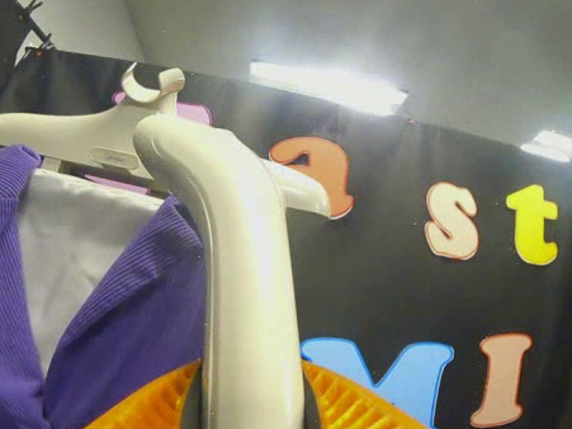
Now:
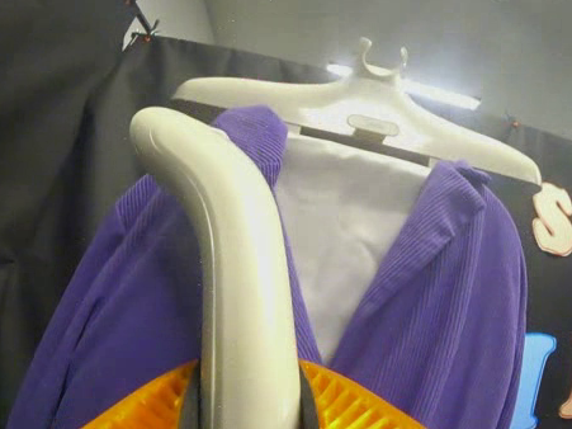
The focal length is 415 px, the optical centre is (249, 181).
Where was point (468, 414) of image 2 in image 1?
out of view
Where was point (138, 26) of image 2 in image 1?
[34, 39]
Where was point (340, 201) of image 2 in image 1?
[72, 235]
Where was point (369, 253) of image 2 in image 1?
[90, 285]
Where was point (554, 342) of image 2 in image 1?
[452, 351]
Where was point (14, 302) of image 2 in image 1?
out of view
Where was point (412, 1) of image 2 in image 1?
out of view
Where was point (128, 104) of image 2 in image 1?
hidden
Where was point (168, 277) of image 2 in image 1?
out of view
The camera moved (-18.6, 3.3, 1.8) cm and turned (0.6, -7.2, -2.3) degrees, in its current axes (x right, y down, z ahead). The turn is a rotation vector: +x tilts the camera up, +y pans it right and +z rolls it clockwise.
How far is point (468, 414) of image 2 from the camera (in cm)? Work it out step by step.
Same point in image 1: out of view, so can't triangulate
Depth ~ 22.9 cm
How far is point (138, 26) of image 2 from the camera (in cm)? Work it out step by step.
Same point in image 1: (34, 39)
Lens distortion: too large to triangulate
Depth ~ 128.4 cm
